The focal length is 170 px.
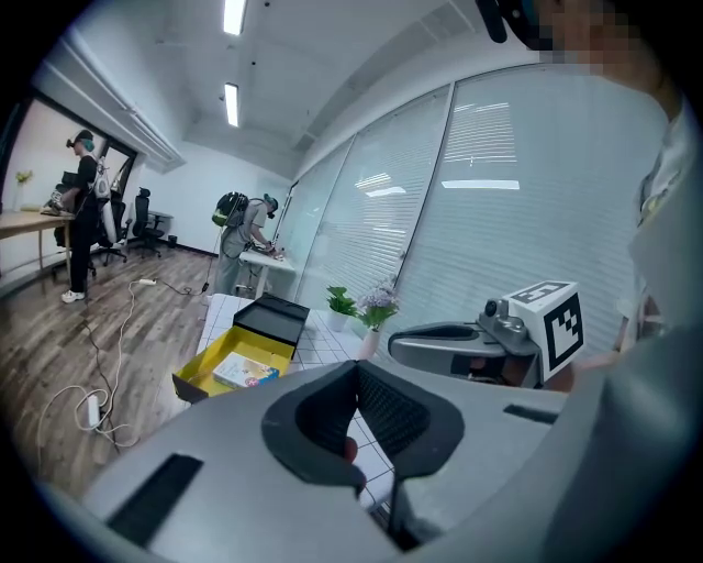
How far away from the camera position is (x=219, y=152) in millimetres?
2671

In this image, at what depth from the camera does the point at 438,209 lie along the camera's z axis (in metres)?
0.60

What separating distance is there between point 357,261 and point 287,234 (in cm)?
221.3

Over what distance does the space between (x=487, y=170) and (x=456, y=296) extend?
1.628 feet

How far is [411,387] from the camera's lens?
0.218 ft

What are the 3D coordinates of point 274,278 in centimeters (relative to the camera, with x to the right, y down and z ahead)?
(-136.1, -3.3, 269.4)

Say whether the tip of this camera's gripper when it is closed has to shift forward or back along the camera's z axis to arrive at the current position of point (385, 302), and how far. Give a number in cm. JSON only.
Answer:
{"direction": "forward", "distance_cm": 35.7}

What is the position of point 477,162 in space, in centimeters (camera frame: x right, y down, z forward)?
(49.6, -47.4, 48.6)

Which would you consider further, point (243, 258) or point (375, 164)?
point (243, 258)

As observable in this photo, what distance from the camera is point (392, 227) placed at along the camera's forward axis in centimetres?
79.7

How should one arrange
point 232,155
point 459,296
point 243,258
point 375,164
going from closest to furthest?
1. point 459,296
2. point 375,164
3. point 243,258
4. point 232,155

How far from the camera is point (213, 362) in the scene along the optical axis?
12.10 inches

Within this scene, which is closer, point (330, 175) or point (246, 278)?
point (330, 175)

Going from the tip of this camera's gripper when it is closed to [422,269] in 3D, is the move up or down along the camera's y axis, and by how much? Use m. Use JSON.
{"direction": "up", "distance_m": 0.095}

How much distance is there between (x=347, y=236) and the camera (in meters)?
1.12

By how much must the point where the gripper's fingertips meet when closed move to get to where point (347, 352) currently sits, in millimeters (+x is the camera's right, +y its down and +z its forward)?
(-29, 225, 503)

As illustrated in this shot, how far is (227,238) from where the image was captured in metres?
1.58

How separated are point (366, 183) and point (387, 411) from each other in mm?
1272

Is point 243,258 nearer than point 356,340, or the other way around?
point 356,340

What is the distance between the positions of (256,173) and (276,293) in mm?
3145

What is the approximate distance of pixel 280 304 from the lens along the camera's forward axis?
2.044ft

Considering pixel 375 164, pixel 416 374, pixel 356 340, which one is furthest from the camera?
pixel 375 164

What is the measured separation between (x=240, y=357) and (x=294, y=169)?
184.05 inches

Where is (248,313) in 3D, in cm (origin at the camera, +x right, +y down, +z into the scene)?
(-34.0, 10.9, 48.4)

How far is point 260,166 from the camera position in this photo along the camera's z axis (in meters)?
3.27

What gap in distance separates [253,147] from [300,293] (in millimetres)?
4130

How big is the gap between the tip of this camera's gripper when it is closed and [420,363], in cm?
4.4
